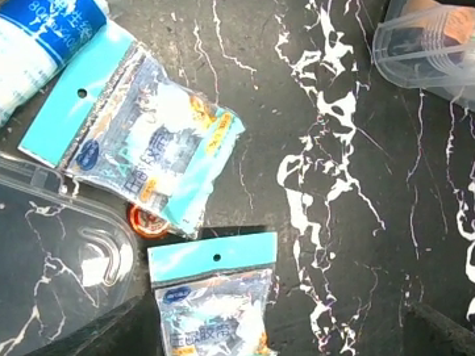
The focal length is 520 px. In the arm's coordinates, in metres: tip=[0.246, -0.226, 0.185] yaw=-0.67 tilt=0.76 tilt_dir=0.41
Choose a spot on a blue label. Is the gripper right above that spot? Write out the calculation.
Blue label: pixel (49, 5)
Going straight down, the gripper lands at: (168, 225)
Offset right in the picture ≈ -0.053 m
Offset up in the picture ≈ 0.105 m
Picture right, in the arm's axes = (cos(yaw), sin(yaw)) = (cos(-0.67), sin(-0.67)) = (0.784, -0.621)
Picture up, in the arm's axes = (-sin(yaw), cos(yaw)) = (0.621, 0.784)
Move = offset right × picture right + offset up × picture up = -0.053 × (0.784, -0.621) + 0.105 × (0.621, 0.784) = (0.024, 0.115) m
Goal = tip + move = (0.246, -0.226) + (0.024, 0.115) = (0.270, -0.111) m
Length of the move = √(0.024² + 0.115²) = 0.117 m
Lined up (within 0.02 m)? 0.117 ≥ 0.02, so no
